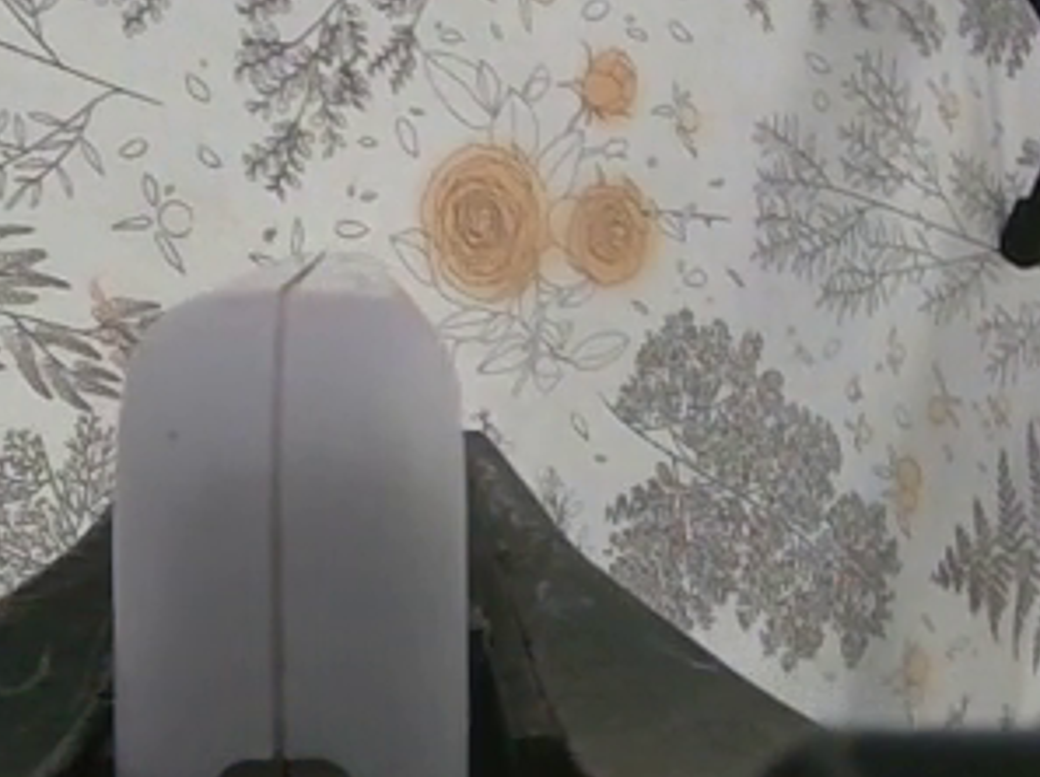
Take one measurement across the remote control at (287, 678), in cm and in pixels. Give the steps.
Actual span ≈ 1.6 cm
Edge pixels: (113, 680), (467, 676)
Span in pixels = √((467 - 113)² + (680 - 676)²) = 354 px
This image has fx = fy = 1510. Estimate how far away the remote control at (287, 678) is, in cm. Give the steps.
Depth = focal length × actual span / span in pixels = 1510 × 1.6 / 354 = 6.8 cm
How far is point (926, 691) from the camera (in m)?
0.463
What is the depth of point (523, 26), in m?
0.382
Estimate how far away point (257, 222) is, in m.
0.339
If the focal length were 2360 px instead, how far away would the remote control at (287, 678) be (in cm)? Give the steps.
Depth = focal length × actual span / span in pixels = 2360 × 1.6 / 354 = 10.7 cm
